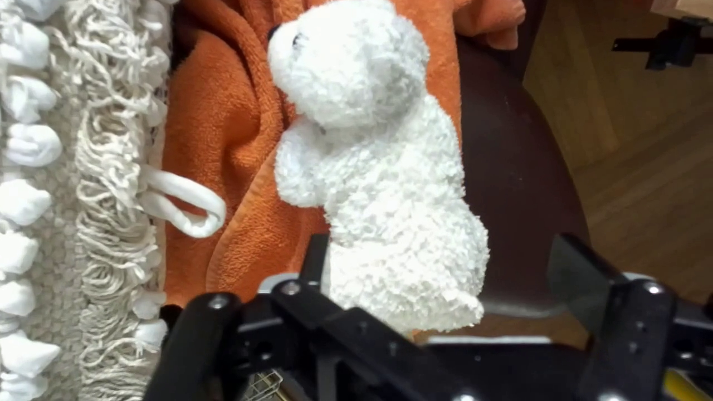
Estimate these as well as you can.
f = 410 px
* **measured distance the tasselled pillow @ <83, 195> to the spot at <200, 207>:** 0.045 meters
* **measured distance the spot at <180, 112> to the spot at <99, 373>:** 0.129 meters
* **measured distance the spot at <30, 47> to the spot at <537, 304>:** 0.341 meters
